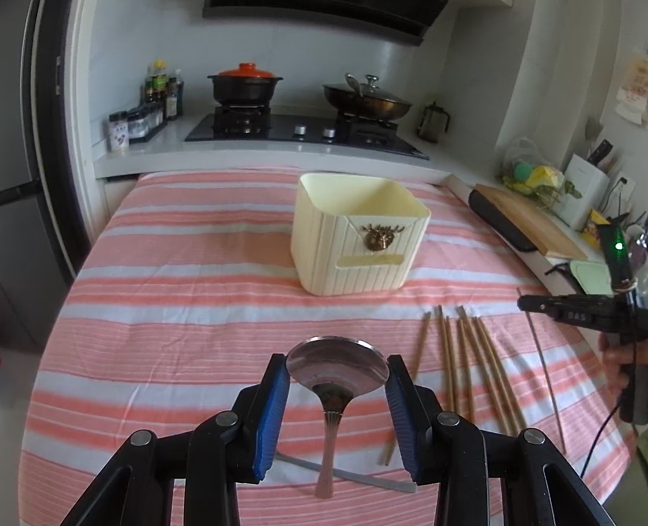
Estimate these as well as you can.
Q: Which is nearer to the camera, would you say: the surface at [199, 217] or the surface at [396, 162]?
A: The surface at [199, 217]
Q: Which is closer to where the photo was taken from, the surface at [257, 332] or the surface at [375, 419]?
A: The surface at [375, 419]
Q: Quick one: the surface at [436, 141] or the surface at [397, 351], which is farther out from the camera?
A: The surface at [436, 141]
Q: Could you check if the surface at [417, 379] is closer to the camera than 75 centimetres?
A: Yes
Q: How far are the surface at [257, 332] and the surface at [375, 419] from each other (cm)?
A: 16.5 centimetres
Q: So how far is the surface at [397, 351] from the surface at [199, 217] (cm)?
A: 40.7 centimetres
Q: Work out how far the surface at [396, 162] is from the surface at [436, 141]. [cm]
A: 59.6 centimetres
